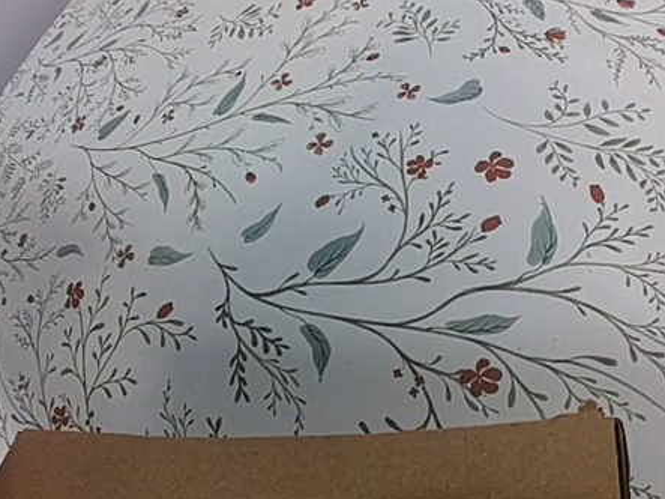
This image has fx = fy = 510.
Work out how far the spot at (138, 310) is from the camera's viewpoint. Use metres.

0.268 m

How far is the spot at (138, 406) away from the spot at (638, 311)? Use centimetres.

23.6 cm

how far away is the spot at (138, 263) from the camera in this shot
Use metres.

0.282 m

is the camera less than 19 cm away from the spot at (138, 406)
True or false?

false

